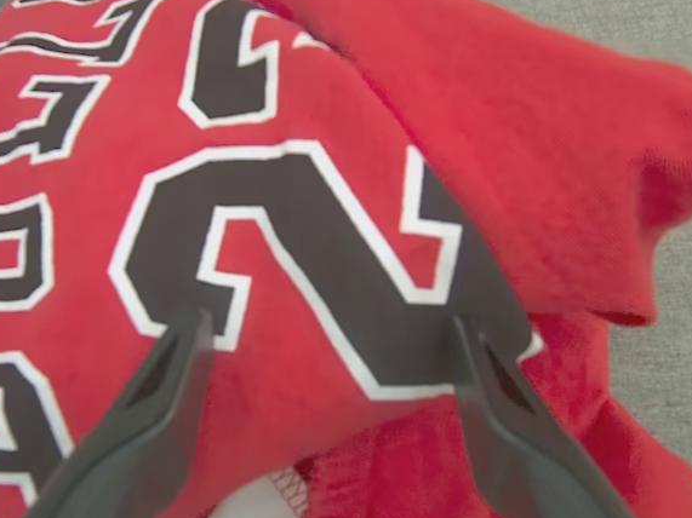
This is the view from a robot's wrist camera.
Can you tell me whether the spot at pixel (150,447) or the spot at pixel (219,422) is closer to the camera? The spot at pixel (150,447).
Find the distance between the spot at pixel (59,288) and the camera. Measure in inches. 4.1 inches.
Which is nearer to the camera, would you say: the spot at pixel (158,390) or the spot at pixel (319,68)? The spot at pixel (158,390).
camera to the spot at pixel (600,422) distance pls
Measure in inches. 5.1 inches.
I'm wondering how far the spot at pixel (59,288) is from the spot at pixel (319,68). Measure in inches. 2.5 inches.
